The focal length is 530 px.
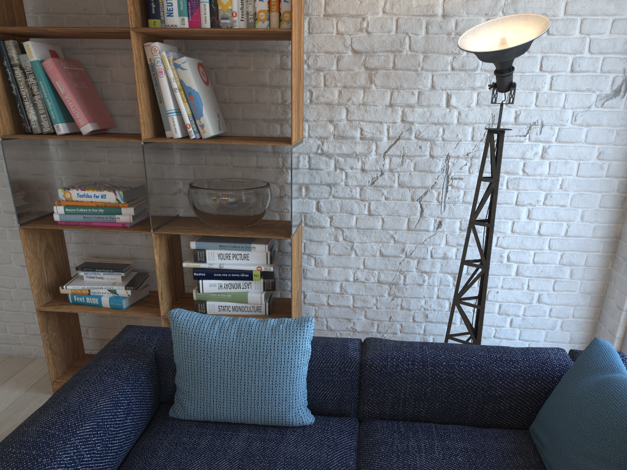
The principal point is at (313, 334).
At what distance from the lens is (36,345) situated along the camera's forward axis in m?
3.29

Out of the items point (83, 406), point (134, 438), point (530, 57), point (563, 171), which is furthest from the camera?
point (563, 171)

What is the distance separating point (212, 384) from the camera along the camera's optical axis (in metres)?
1.89

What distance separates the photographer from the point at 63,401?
1653 mm

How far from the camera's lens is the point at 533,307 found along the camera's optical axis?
2.86 metres

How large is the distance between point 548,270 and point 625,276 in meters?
0.35

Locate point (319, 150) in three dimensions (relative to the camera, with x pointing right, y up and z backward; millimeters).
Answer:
(32, 913, -2652)

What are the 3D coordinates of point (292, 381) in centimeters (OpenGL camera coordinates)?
(-7, -17, -189)

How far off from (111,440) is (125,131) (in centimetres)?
175

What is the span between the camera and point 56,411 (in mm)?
1599

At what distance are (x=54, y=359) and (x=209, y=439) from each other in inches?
58.3

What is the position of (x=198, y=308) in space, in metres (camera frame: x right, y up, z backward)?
(-0.57, 0.13, -2.66)

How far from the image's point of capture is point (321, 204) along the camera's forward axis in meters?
2.76

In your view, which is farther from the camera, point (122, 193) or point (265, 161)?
point (265, 161)

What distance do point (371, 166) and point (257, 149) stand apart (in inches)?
22.8

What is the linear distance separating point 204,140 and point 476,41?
1.18 metres

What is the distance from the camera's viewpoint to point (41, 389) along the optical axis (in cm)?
297

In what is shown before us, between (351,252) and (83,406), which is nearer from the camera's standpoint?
(83,406)

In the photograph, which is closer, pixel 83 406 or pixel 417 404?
pixel 83 406

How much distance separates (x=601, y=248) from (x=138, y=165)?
94.8 inches

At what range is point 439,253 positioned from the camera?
2798 mm

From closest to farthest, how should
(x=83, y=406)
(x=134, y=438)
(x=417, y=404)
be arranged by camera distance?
(x=83, y=406)
(x=134, y=438)
(x=417, y=404)

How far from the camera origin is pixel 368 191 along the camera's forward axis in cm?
271
